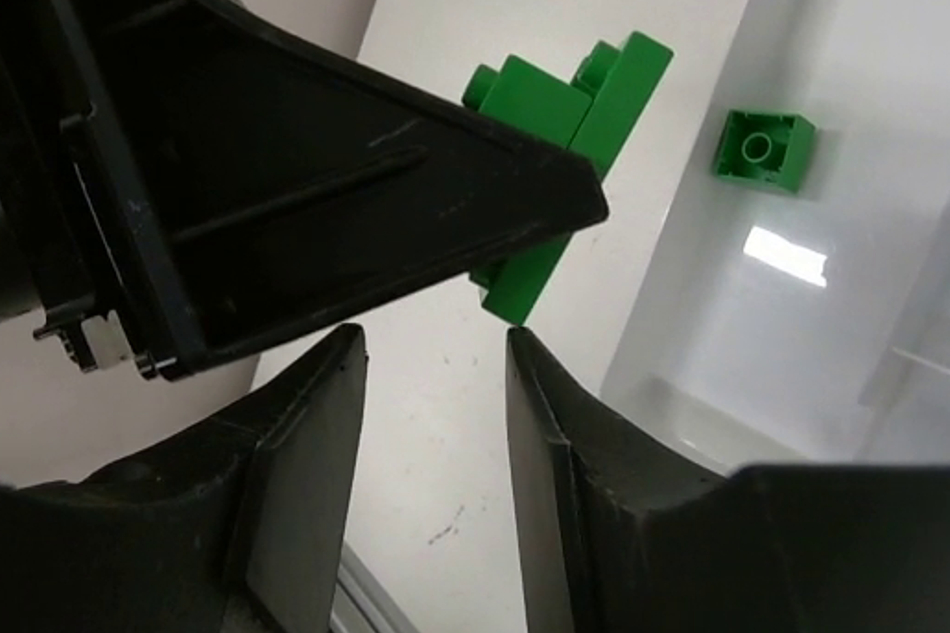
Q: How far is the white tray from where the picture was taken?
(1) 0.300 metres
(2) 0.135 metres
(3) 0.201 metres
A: 1
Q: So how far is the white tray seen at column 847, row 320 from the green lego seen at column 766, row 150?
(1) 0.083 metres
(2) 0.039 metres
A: 1
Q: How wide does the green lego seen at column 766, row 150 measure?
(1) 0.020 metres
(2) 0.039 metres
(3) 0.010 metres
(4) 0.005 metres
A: 2
